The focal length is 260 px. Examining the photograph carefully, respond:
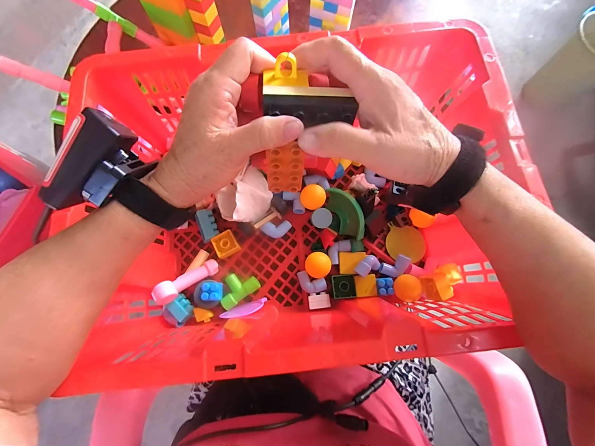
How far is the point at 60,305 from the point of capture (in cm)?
18.1

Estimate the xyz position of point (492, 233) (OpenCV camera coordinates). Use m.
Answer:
(0.140, 0.007, 0.186)

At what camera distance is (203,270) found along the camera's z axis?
0.373m

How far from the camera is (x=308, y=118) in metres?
0.177

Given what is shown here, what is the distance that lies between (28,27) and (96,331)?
1802 mm

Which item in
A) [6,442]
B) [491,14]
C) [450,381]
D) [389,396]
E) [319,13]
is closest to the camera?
[6,442]

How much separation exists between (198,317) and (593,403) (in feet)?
1.260

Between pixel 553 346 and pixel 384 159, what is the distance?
0.185 meters

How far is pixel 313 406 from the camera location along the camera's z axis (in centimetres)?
28.2

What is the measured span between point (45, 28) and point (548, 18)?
2.357 meters

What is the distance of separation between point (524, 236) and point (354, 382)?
288 millimetres

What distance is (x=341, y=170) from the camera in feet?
1.317

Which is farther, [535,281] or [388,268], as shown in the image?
[388,268]

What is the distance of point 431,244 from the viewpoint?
38.5 centimetres

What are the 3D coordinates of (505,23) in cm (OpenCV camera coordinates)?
(92.4, -88.5, 115.8)

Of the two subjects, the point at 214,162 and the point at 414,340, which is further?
the point at 414,340

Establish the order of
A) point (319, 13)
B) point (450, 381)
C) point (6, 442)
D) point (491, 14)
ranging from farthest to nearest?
point (491, 14)
point (450, 381)
point (319, 13)
point (6, 442)

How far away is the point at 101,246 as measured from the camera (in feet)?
0.610

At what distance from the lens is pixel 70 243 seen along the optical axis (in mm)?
183

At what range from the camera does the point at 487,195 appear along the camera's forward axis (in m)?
0.174

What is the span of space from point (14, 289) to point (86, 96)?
0.227 metres

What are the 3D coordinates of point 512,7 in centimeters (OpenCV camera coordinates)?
(96.4, -96.3, 116.7)

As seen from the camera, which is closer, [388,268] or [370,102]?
[370,102]
